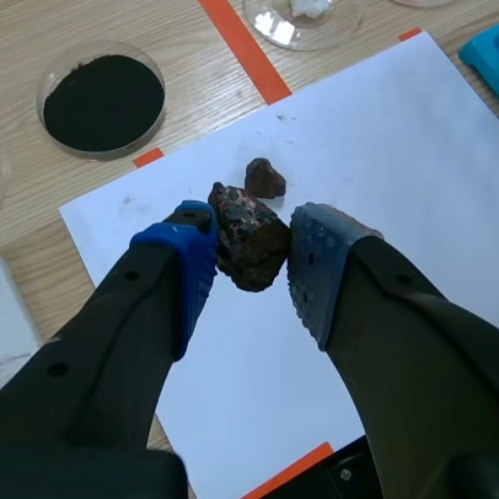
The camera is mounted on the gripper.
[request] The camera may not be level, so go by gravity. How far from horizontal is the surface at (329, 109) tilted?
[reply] 0°
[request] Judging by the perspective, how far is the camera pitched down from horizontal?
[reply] 73°
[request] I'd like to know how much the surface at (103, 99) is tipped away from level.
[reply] 1°
